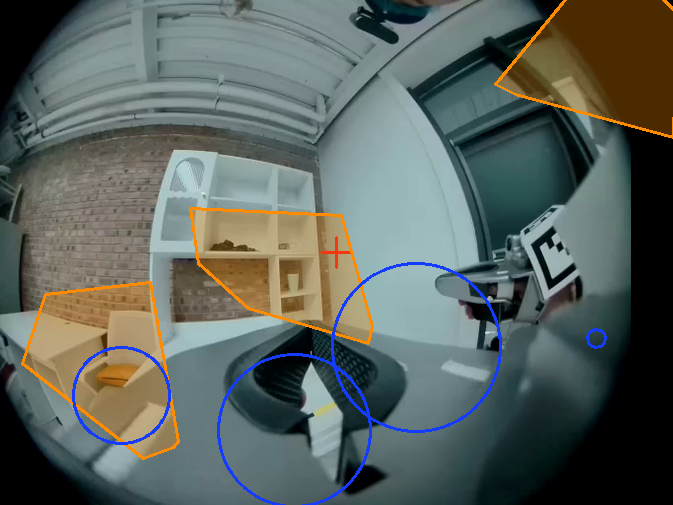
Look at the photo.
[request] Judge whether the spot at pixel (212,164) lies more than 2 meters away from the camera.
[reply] No
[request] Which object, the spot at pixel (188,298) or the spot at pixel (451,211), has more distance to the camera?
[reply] spot at pixel (188,298)
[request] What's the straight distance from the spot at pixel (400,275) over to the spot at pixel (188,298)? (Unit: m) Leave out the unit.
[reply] 1.406
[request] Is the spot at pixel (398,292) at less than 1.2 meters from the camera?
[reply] Yes
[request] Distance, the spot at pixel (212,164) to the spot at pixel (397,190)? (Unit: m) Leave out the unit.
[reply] 1.166
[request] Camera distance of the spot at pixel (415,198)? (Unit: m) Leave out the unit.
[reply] 0.749
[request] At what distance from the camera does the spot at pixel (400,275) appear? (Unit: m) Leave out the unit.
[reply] 0.834
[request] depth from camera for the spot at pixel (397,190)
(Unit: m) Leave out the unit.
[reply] 0.849
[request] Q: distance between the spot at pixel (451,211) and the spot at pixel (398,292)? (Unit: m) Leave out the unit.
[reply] 0.551
